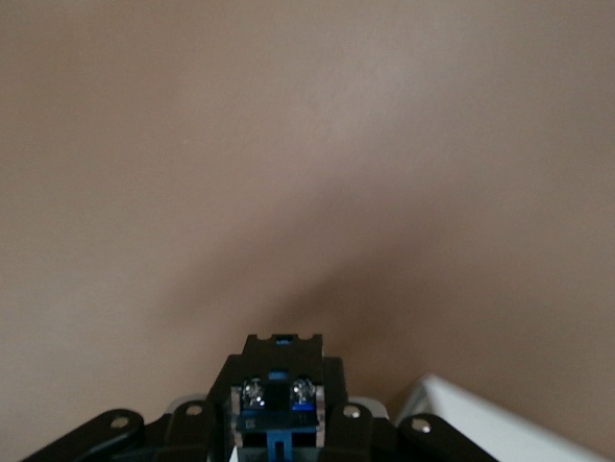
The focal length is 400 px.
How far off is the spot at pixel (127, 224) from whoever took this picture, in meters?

0.410m

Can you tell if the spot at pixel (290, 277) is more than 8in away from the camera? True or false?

true

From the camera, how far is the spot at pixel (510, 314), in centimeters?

38.5cm

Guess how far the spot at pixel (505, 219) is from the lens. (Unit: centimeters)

37.1cm

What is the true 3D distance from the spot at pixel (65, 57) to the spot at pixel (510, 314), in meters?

0.495m

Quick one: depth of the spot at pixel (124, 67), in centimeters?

38.4cm

